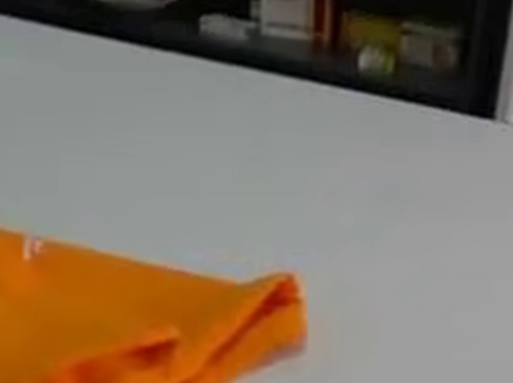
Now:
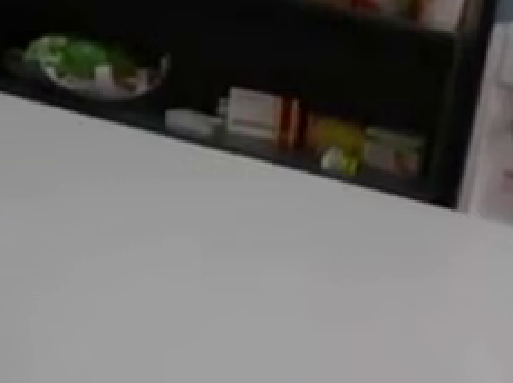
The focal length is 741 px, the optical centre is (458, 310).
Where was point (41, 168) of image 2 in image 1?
[92, 106]
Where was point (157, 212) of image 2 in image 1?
[205, 145]
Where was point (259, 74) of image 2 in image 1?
out of view
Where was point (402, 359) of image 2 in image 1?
[447, 282]
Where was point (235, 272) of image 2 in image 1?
[284, 203]
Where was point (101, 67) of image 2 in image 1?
out of view
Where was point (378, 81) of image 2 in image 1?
out of view
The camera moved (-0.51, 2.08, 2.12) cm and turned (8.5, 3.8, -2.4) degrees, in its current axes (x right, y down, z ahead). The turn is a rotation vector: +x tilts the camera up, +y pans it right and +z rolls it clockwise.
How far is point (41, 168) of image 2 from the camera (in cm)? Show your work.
In image 1: (92, 106)
Lens distortion: small
Without the rotation = (92, 106) rotated by (-8.5, -3.8, 2.4) degrees = (48, 199)
Shift in y = 199 - 168 = 31 px
Pixels from centre = 199 - 310 = -111 px
Depth = (focal length × move down - pixels from centre × move ahead) / shift = (741 × 2.08 - (-111) × 2.12) / 31 = (1541.28 - (-235.32)) / 31 = 1776.6 / 31 = 57.3 cm
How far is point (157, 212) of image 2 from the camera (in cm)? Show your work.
In image 1: (205, 145)
Lens distortion: small
Without the rotation = (205, 145) rotated by (-8.5, -3.8, 2.4) degrees = (160, 243)
Shift in y = 243 - 212 = 31 px
Pixels from centre = 243 - 310 = -67 px
Depth = (focal length × move down - pixels from centre × move ahead) / shift = (741 × 2.08 - (-67) × 2.12) / 31 = (1541.28 - (-142.04)) / 31 = 1683.32 / 31 = 54.3 cm
